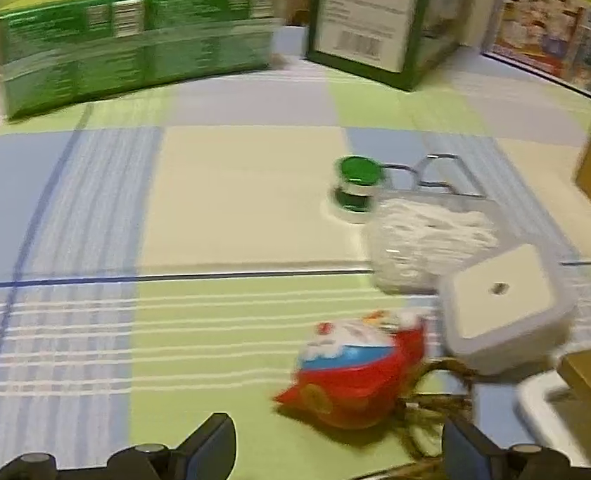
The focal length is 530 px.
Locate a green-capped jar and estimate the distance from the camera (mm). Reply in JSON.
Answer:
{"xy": [359, 184], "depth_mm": 313}

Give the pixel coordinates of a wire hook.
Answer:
(440,173)

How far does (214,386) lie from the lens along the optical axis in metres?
0.226

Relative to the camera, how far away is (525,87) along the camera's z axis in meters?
0.592

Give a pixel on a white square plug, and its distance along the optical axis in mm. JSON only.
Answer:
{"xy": [503, 300], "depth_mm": 234}

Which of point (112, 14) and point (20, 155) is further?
point (112, 14)

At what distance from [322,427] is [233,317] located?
75 mm

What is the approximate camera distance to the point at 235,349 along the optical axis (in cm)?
24.4

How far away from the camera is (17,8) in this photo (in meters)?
0.354

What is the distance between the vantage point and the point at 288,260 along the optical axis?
298 millimetres

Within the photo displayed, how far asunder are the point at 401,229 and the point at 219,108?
0.708 feet

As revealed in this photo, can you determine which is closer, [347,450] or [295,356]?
[347,450]

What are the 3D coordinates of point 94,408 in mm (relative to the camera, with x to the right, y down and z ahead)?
(-89, 71, 209)

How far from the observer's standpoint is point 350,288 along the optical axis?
285mm

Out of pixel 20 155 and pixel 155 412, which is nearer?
pixel 155 412

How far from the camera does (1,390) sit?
208mm

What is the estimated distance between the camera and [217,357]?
9.42 inches

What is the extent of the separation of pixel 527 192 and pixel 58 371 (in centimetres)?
35.5

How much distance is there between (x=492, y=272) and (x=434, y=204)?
2.90 inches

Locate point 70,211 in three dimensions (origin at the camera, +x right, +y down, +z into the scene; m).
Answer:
(-0.143, -0.021, 0.312)
